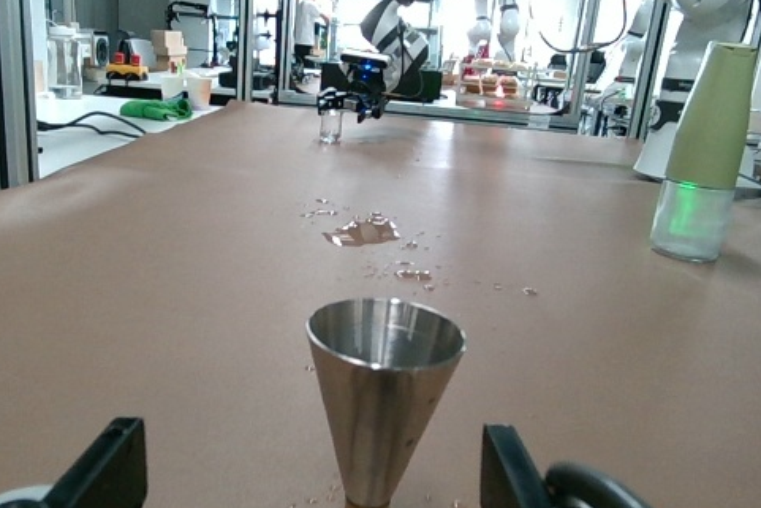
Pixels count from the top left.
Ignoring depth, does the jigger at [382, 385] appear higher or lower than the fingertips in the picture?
higher

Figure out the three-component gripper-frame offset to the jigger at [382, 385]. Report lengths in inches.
right by 0.7; up by 0.8; forward by 0.0

